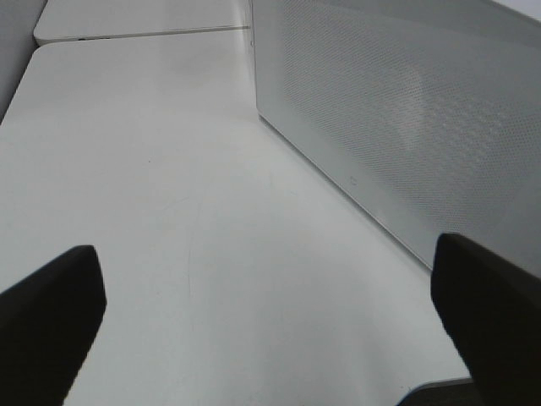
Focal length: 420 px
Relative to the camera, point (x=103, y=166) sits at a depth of 20.2 in.
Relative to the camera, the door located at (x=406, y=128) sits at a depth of 13.2 in.
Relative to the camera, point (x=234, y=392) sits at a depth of 13.3 in.
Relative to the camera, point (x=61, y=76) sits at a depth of 25.4 in.
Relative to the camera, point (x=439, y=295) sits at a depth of 4.7 in.
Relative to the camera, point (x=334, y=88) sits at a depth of 15.4 in.
